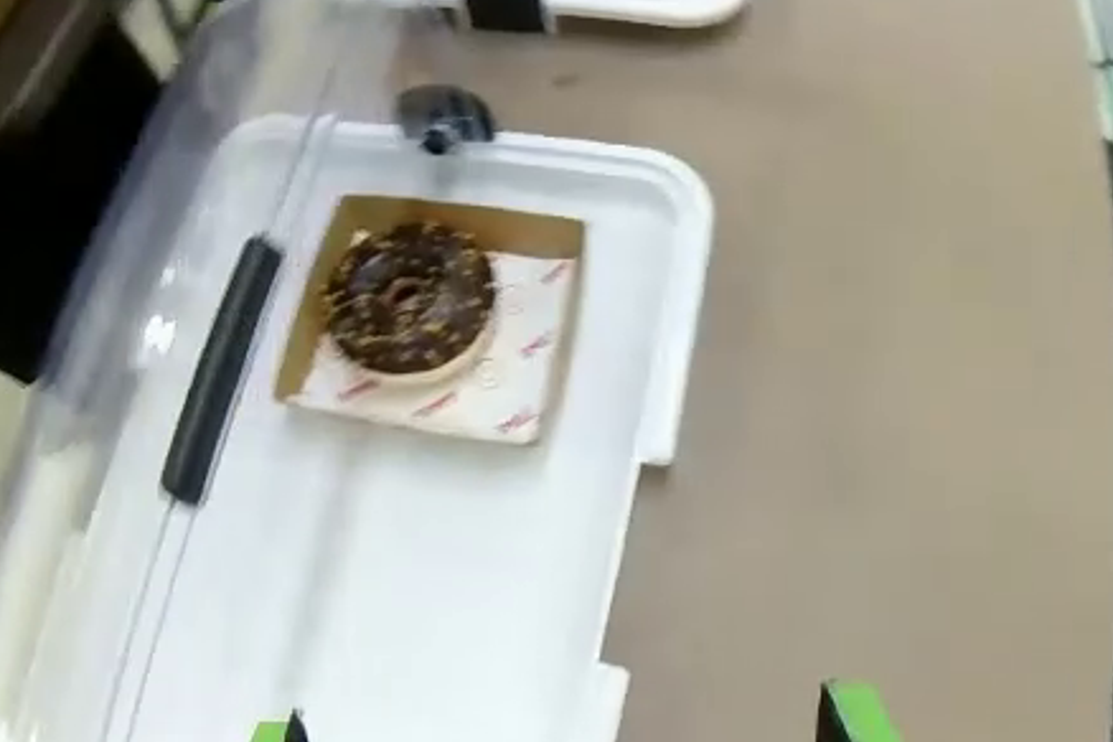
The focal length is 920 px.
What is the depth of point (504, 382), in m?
0.470
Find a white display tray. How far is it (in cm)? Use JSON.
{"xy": [400, 583], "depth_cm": 44.3}
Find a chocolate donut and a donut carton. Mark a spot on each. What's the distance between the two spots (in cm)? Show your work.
Chocolate donut: pixel (410, 296), depth ≈ 45.5 cm
Donut carton: pixel (496, 397), depth ≈ 46.7 cm
Gap across the image ≈ 6.7 cm
Depth gap = 46.7 − 45.5 = 1.2 cm
Distance = √(gap across the image² + depth gap²) = √(6.7² + 1.2²) = 6.8 cm
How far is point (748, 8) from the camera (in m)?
0.555
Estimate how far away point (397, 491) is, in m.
0.460
